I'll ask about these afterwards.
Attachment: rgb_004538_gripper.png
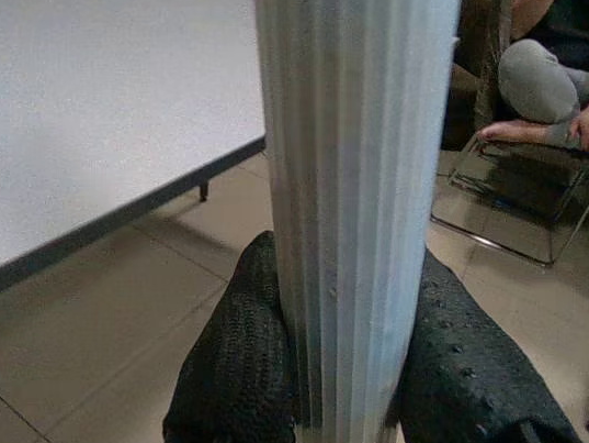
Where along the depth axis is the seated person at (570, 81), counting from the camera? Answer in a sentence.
Looking through the camera, the seated person at (570, 81) is about 123.5 centimetres away.
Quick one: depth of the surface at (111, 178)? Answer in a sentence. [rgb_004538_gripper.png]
In camera coordinates, the surface at (111, 178) has a depth of 31.0 centimetres.
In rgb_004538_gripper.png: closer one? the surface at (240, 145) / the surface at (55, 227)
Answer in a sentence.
The nearer to the camera, of the surface at (240, 145) and the surface at (55, 227), is the surface at (55, 227).
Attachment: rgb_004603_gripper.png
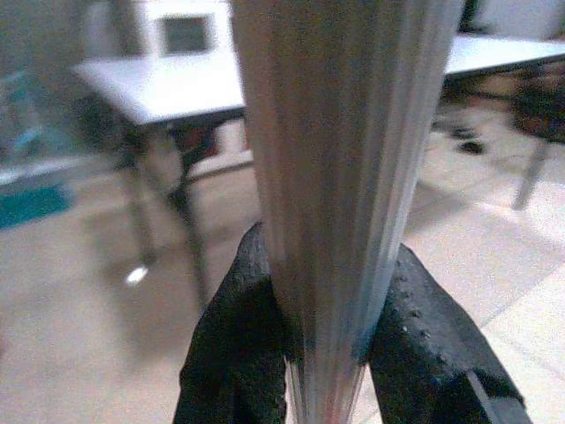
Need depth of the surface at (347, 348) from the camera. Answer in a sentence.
In this image, the depth of the surface at (347, 348) is roughly 6.8 centimetres.
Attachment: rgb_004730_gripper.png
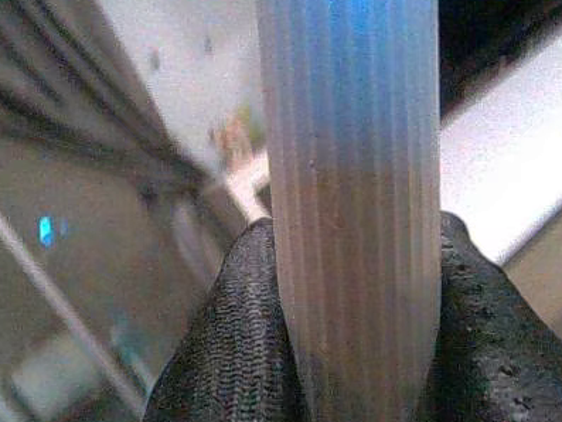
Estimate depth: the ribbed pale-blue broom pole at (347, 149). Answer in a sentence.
Along the camera's viewing axis, the ribbed pale-blue broom pole at (347, 149) is 6.1 centimetres out.
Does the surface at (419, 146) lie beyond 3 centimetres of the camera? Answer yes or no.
Yes
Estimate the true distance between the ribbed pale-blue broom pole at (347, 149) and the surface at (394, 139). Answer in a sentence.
Measured point to point, the ribbed pale-blue broom pole at (347, 149) and the surface at (394, 139) are 0.5 centimetres apart.
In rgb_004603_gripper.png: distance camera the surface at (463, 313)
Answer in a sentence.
The depth of the surface at (463, 313) is 6.6 centimetres.
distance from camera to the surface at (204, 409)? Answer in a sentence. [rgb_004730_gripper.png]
The distance from the camera to the surface at (204, 409) is 5.7 centimetres.
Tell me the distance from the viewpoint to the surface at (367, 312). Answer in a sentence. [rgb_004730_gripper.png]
Relative to the camera, the surface at (367, 312) sits at a depth of 6.2 centimetres.
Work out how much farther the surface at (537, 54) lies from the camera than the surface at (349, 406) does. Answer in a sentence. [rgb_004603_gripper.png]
From the camera, the surface at (537, 54) is more distant than the surface at (349, 406) by 94.3 centimetres.
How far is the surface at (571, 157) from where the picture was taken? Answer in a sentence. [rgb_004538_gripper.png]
Relative to the camera, the surface at (571, 157) sits at a depth of 129.0 centimetres.
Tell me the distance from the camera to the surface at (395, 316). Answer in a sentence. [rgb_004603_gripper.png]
Along the camera's viewing axis, the surface at (395, 316) is 6.7 centimetres out.
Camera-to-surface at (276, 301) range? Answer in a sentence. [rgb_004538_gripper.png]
The picture puts the surface at (276, 301) at a depth of 7.1 centimetres.
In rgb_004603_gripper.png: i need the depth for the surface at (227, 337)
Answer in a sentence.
From where the picture was taken, the surface at (227, 337) is about 6.2 centimetres away.
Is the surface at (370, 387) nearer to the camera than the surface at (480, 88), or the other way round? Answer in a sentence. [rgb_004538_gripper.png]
In the depth comparison of the surface at (480, 88) and the surface at (370, 387), the closer one is the surface at (370, 387).
